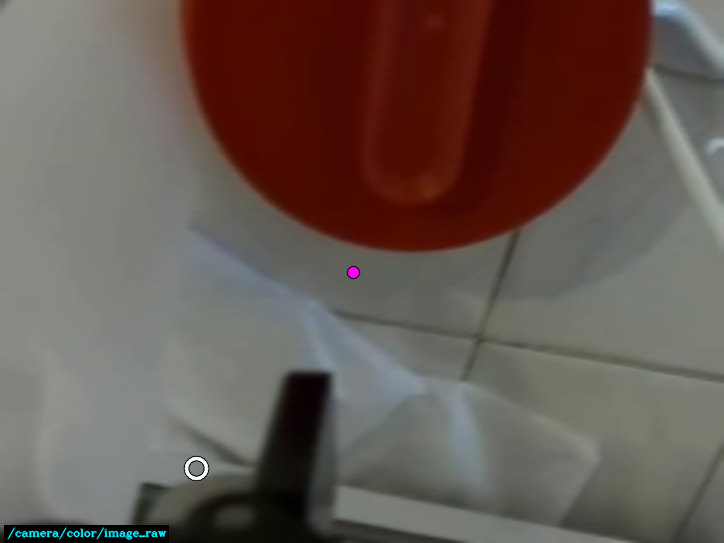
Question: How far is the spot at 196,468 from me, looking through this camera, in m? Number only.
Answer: 0.374

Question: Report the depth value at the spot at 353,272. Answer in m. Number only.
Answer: 0.370

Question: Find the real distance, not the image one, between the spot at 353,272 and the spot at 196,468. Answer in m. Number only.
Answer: 0.088

